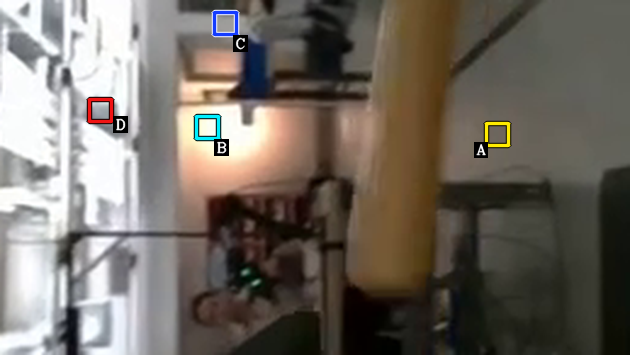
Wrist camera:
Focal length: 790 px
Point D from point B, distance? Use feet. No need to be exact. 2 ft
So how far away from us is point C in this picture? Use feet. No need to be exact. 14 ft
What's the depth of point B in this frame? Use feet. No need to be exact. 13 ft
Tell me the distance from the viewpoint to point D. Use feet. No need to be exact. 14 ft
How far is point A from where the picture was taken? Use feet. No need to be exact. 12 ft
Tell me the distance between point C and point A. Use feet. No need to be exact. 5 ft
